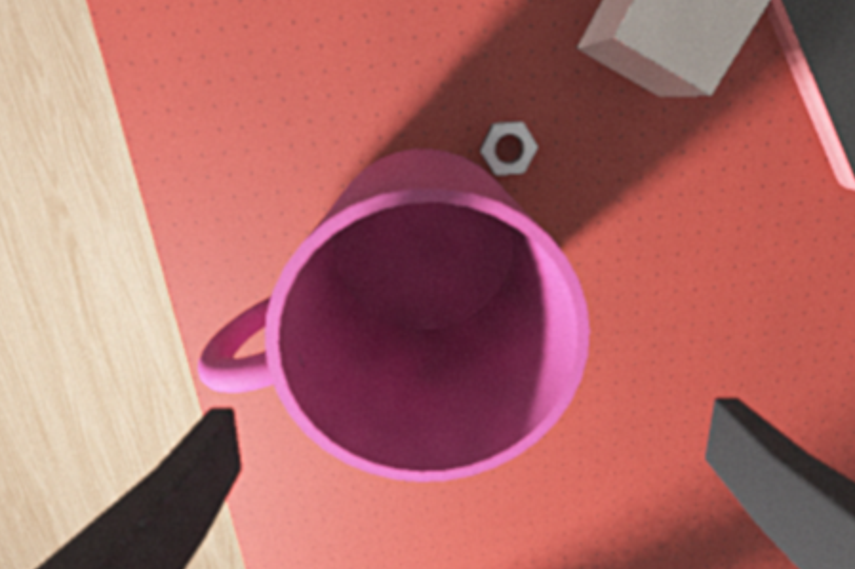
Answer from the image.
Prompt: If I want the jaws centered on the nut vertically in the wrist view, how far up or down do I go?
Response: In end-effector coordinates, the vertical delta from the gripper's pointing axis to the nut is 5.1 cm up.

Prompt: Tell me which way, left or right, the TCP should go for the phone.
Response: The side of the gripper that the phone is on is the right.

Prompt: Is the mug on the gripper's right or left side?
Response: In this image, the mug sits on the gripper's left.

Prompt: Gripper-to-block alignment offset, please.
Response: The horizontal and vertical correction to target the block is 7.0 cm to the right and 10.0 cm up.

